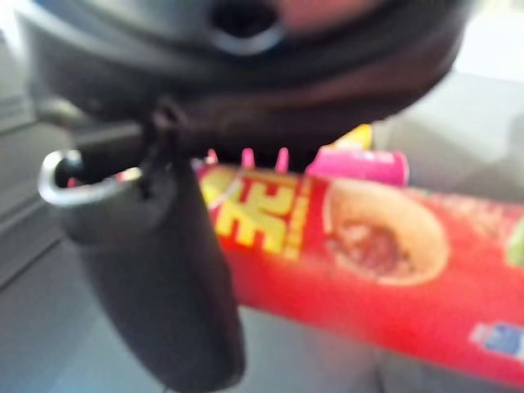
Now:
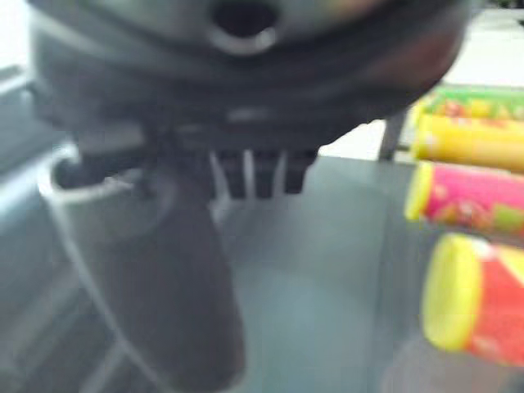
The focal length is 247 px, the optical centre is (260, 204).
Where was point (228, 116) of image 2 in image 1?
on the gripper
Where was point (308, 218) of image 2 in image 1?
hidden
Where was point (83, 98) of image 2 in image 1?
on the gripper
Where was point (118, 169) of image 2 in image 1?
on the gripper
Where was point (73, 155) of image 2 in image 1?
on the gripper
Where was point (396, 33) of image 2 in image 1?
on the gripper
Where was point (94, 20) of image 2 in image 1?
on the gripper
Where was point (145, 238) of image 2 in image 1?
on the gripper
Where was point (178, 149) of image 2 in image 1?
on the gripper
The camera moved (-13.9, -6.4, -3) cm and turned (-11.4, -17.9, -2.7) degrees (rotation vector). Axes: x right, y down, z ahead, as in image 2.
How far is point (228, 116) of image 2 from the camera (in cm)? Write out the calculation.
Same point in image 1: it moves with the camera, so can't triangulate
Depth by eye ≈ 5.3 cm
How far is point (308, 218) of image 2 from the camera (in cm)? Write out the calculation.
Same point in image 1: hidden, so can't triangulate
Depth by eye ≈ 49.6 cm
